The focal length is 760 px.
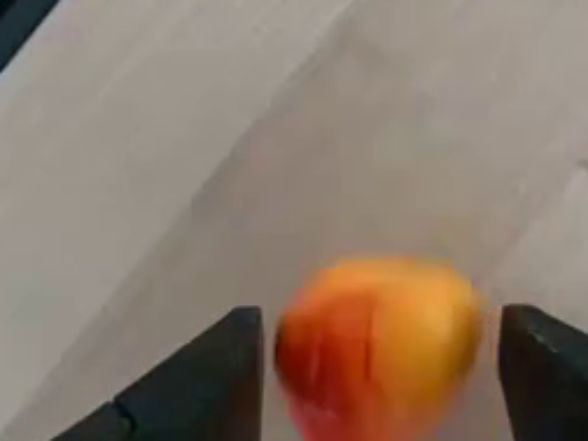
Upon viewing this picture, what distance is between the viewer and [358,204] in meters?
0.12

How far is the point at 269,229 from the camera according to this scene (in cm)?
12.8

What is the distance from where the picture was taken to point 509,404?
0.332 ft

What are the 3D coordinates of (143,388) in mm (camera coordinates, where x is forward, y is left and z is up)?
(77, 15, -17)

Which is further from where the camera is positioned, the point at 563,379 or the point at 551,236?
the point at 551,236

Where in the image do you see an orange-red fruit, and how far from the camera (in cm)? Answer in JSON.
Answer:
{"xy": [372, 355], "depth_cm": 10.0}

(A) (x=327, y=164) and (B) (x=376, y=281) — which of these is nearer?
(B) (x=376, y=281)

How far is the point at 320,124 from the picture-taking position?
127mm

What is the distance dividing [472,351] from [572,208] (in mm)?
30

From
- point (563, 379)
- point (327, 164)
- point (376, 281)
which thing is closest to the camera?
point (563, 379)

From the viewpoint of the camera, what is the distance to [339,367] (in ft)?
0.33

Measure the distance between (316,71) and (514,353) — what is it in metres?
0.06

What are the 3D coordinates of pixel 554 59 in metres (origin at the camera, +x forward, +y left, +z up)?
(0.121, -0.043, 0.026)

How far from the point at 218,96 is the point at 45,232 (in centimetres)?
3.9

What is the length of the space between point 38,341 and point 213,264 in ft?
0.11

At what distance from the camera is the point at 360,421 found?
0.10 meters

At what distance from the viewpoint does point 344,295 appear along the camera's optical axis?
0.10 metres

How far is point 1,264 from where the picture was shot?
136 millimetres
